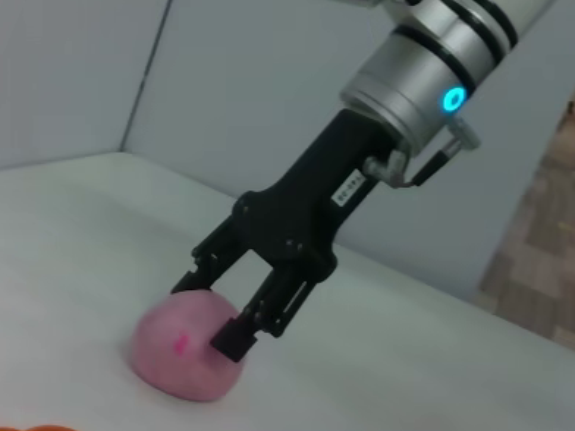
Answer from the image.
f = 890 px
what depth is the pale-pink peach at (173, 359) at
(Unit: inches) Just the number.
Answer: 18.5
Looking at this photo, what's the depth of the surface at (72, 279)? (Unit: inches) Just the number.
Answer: 22.7
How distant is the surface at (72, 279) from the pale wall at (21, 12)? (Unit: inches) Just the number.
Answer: 8.6
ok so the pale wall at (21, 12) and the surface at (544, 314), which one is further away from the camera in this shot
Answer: surface at (544, 314)
